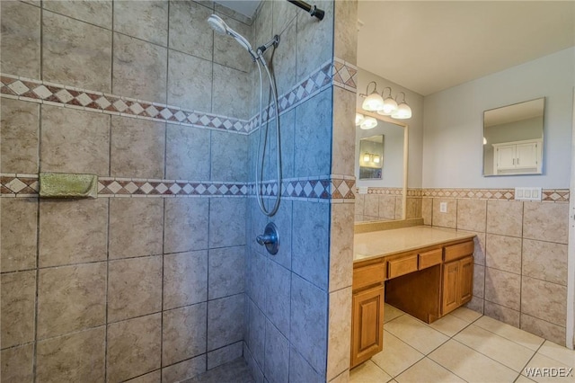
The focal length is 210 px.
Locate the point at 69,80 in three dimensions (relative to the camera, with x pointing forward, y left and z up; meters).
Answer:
(1.05, 1.07, 0.55)

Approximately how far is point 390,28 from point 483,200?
71.8 inches

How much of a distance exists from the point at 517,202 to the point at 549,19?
1370 millimetres

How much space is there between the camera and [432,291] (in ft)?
6.04

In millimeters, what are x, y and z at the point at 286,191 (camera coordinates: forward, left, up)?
(1092, 7, -2)

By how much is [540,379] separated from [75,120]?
3074 mm

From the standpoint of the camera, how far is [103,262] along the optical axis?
1.13 metres

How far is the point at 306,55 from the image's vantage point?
3.20 feet

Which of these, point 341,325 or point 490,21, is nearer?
point 341,325

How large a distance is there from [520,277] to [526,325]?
15.9 inches

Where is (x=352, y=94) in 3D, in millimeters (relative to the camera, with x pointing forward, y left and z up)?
(882, -269, 400)

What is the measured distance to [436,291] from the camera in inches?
71.6

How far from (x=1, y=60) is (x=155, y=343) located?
1.59 metres

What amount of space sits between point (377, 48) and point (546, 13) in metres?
1.02

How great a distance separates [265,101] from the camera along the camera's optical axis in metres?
1.32

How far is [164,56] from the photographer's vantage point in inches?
49.8

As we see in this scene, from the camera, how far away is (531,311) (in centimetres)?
180

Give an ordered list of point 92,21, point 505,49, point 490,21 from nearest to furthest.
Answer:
point 92,21
point 490,21
point 505,49

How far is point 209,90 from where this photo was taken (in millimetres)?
1403

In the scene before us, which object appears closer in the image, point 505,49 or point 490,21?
point 490,21

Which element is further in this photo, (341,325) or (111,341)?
(111,341)

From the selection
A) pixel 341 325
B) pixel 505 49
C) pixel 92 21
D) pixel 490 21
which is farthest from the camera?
pixel 505 49

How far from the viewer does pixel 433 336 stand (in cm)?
172
